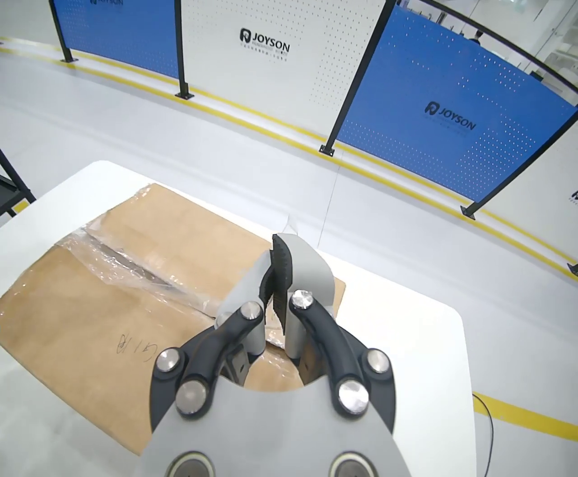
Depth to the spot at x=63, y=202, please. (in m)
0.44
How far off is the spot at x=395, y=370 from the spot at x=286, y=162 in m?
1.62
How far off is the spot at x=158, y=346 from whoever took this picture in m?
0.21
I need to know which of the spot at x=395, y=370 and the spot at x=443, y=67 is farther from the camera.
spot at x=443, y=67
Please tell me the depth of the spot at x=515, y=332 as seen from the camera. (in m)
1.31
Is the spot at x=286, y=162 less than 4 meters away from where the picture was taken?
Yes.
